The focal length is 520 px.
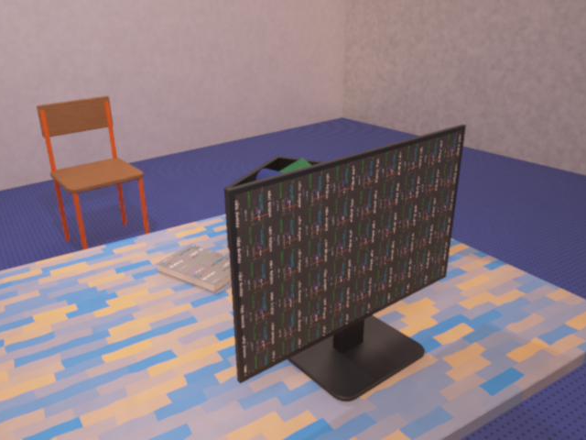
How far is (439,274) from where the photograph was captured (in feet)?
3.512

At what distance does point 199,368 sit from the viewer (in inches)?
36.87

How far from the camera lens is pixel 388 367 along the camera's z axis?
92.9cm

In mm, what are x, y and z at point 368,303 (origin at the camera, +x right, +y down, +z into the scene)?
(136, 151, 945)

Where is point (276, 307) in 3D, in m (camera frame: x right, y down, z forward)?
(-0.026, 0.133, 0.793)

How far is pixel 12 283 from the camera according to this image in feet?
3.955

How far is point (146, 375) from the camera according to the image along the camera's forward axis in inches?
36.10

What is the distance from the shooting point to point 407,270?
99.3 cm

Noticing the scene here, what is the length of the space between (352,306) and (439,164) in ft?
0.979

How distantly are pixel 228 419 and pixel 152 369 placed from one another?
0.626ft

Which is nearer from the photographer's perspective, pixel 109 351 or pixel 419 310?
pixel 109 351

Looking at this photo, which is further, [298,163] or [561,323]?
[298,163]

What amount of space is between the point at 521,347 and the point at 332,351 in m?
0.353

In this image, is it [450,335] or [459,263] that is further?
[459,263]

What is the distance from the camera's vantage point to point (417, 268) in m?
1.013

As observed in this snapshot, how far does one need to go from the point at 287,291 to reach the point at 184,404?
0.873ft

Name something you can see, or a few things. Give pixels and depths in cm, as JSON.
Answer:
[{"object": "book", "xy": [198, 267], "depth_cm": 123.7}, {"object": "monitor", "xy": [341, 259], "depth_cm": 85.6}]

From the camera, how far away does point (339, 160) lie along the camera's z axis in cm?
78.1
